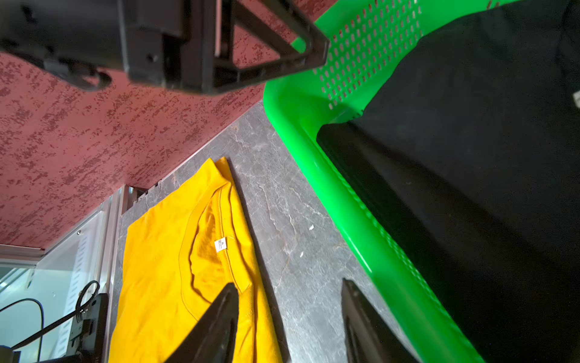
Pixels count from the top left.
the green basket at pixel column 373, row 33 target offset from the fingertips (millimetres): 92 right, 121 up, 201 forward
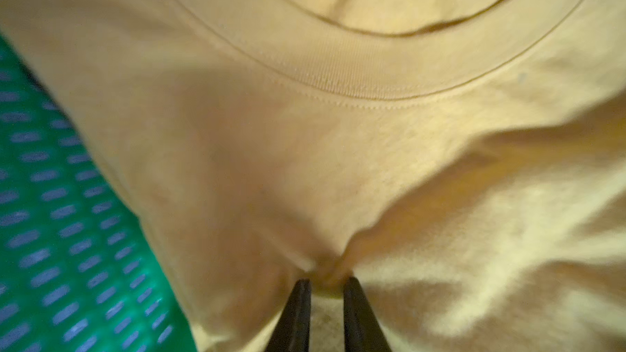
the yellow t-shirt at pixel column 397, row 118 target offset from the fingertips (millimetres): 28 right, 59 up, 28 forward
